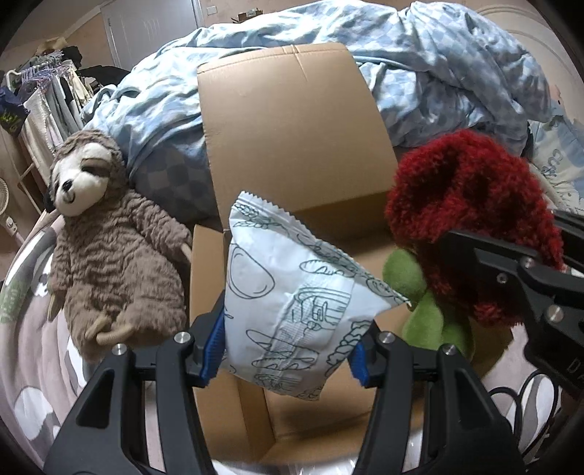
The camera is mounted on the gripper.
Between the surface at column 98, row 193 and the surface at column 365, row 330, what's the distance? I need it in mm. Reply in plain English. Between the surface at column 98, row 193 and the surface at column 365, row 330, the distance is 283 millimetres.
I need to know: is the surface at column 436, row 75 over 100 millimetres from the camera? Yes
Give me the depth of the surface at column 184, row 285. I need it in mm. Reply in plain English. The z-distance from the camera to the surface at column 184, row 285 is 248 millimetres.
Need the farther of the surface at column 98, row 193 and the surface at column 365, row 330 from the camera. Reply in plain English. Of the two, the surface at column 98, row 193 and the surface at column 365, row 330, the farther is the surface at column 98, row 193.
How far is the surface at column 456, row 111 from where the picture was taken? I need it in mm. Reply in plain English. The depth at the surface at column 456, row 111 is 317 millimetres.
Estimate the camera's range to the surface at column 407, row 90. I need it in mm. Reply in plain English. The image puts the surface at column 407, row 90 at a depth of 283 millimetres.
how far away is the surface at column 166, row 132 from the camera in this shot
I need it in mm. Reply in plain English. The z-distance from the camera to the surface at column 166, row 132 is 225 millimetres.
